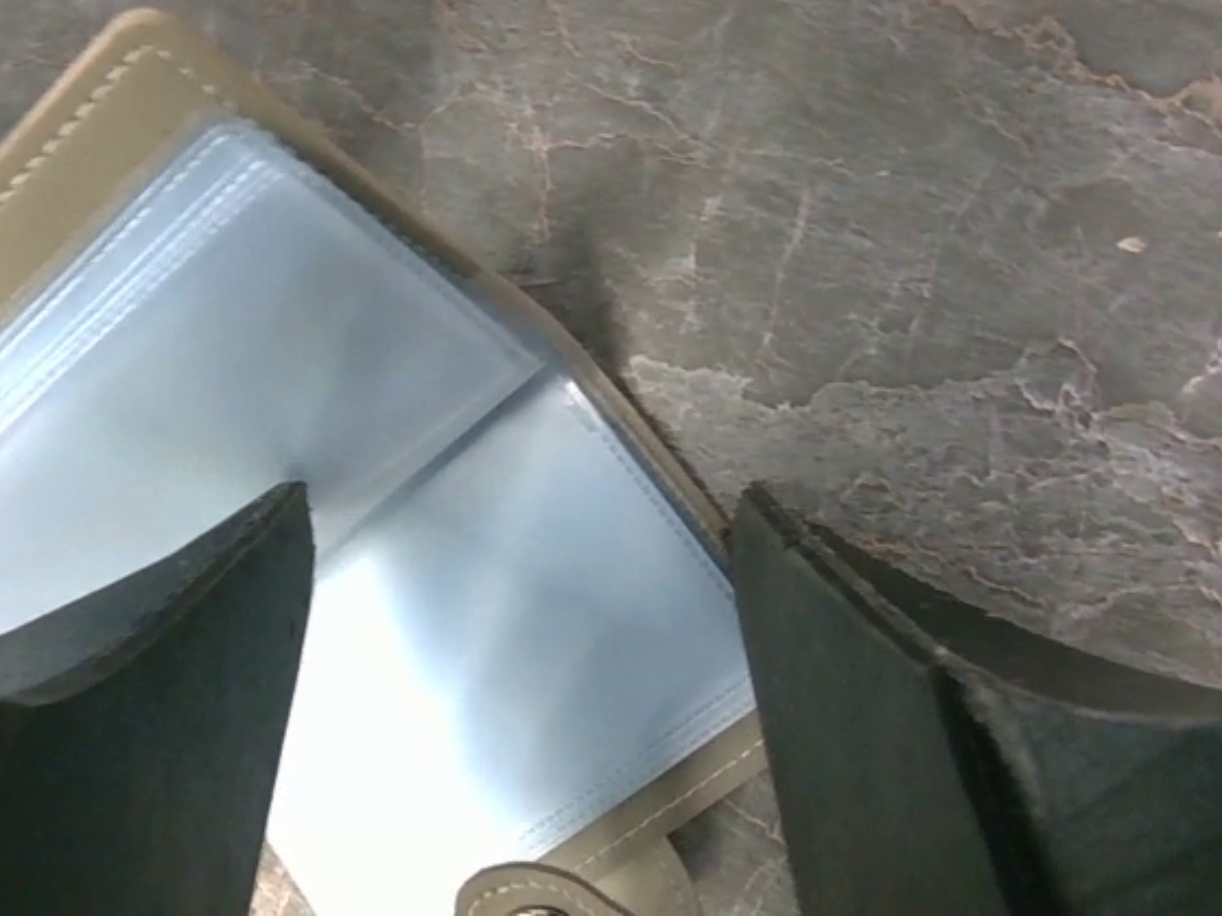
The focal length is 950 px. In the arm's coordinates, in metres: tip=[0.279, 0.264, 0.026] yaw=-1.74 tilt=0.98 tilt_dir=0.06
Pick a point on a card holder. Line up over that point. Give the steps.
Card holder: pixel (191, 331)
Spot straight below the gripper: (524, 499)
Offset right in the image ≈ -0.029 m
Offset up in the image ≈ 0.023 m
Image right, in the arm's axes = (cos(yaw), sin(yaw)) = (cos(-1.74), sin(-1.74)) = (-0.168, -0.986)
Image up, in the arm's axes = (-sin(yaw), cos(yaw)) = (0.986, -0.168)
Move = offset right × image right + offset up × image up = -0.029 × (-0.168, -0.986) + 0.023 × (0.986, -0.168) = (0.028, 0.025) m
New position = tip + move = (0.279, 0.264) + (0.028, 0.025) = (0.307, 0.289) m
Distance to move = √(0.028² + 0.025²) = 0.038 m
Lined up before moving (within 0.02 m)? 0.038 ≥ 0.02, so no
